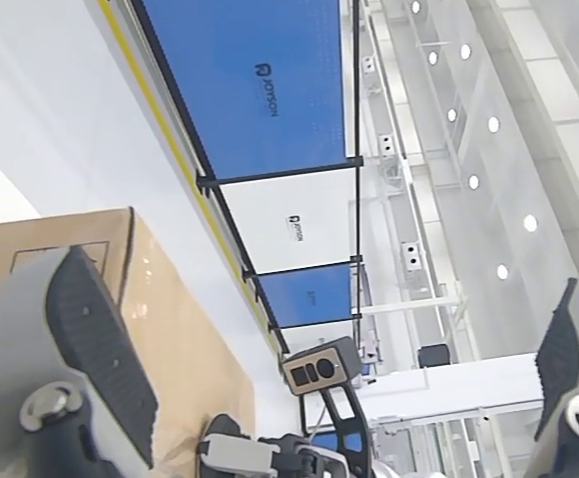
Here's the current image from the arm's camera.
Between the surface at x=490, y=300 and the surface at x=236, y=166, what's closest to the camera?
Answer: the surface at x=236, y=166
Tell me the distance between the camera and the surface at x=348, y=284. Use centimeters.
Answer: 492 cm
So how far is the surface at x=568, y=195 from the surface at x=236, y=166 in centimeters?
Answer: 714 cm
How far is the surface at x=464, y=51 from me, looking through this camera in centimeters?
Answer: 981 cm
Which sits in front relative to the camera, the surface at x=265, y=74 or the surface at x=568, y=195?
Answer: the surface at x=265, y=74
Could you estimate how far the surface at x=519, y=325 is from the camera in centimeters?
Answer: 849 cm
